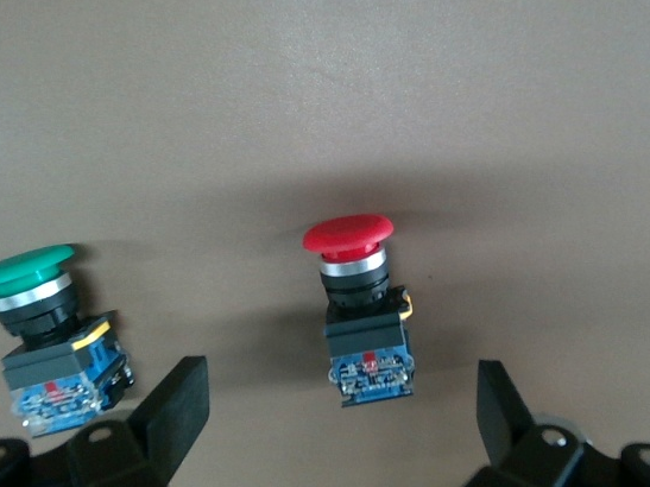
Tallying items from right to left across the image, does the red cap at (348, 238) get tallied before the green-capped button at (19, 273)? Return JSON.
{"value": "yes"}
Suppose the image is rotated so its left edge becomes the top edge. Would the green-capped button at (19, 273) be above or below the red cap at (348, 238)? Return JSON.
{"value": "above"}
